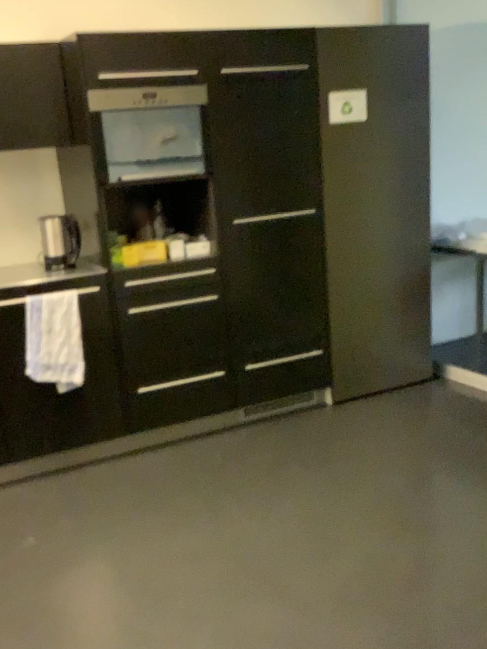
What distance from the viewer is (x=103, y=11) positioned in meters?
3.97

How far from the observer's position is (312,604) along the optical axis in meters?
2.45

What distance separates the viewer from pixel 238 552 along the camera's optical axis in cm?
280

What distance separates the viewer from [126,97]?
349 cm

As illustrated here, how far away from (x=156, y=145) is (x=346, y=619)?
2.19 m

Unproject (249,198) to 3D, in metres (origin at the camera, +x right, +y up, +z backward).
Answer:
(0.03, 0.60, -3.85)

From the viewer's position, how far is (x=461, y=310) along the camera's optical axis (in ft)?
14.9

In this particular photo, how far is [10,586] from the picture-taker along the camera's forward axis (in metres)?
2.66

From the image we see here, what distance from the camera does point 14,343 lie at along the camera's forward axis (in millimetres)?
3440

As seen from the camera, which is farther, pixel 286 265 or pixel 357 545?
pixel 286 265

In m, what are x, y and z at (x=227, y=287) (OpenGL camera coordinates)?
(-0.08, 0.18, -3.88)

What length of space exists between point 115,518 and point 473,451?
157cm

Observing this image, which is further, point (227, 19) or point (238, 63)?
point (227, 19)

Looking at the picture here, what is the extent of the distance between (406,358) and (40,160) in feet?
7.18

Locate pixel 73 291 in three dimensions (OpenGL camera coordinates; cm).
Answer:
(-74, 14, -351)

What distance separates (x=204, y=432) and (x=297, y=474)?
0.68 meters

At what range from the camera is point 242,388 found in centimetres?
404

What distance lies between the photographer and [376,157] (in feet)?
13.5

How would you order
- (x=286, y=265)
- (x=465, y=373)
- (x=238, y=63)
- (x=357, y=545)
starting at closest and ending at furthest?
(x=357, y=545) → (x=238, y=63) → (x=286, y=265) → (x=465, y=373)

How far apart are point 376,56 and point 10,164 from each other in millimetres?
1859

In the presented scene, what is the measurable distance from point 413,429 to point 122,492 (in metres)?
1.41

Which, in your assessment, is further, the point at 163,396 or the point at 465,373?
the point at 465,373

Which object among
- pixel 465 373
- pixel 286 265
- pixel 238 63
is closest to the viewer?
pixel 238 63
